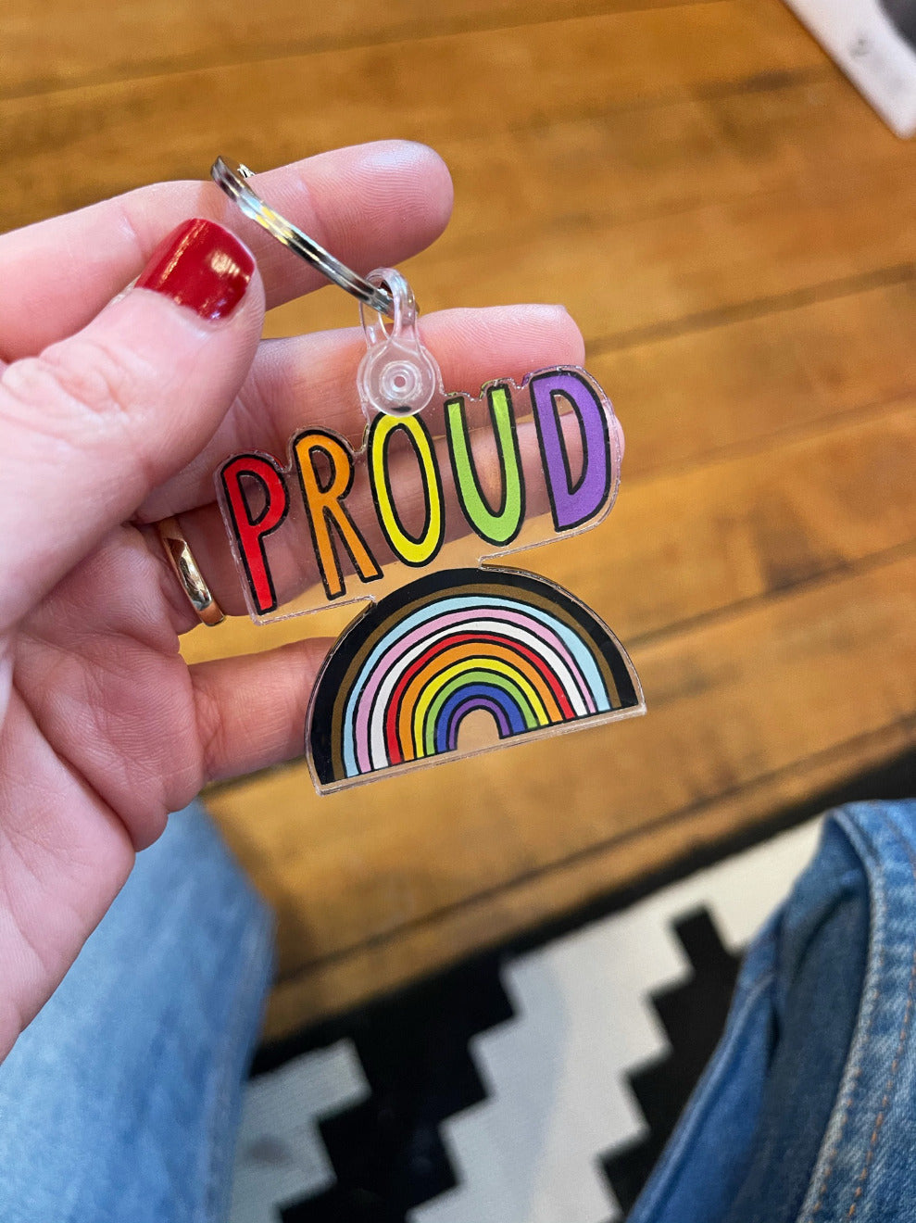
Q1. i wonder if the acrylic keychain charm is wider than 7 cm
A1. No

Q2. Not the length, the width: how wide is the clear plastic clip?
A2. 0.9 cm

Q3. Which of the acrylic keychain charm and the metal split key ring near (x=296, y=237) is the physically bigger object?
A3. The acrylic keychain charm

Q4. What's the overall length of the clear plastic clip?
A4. 2.0 cm

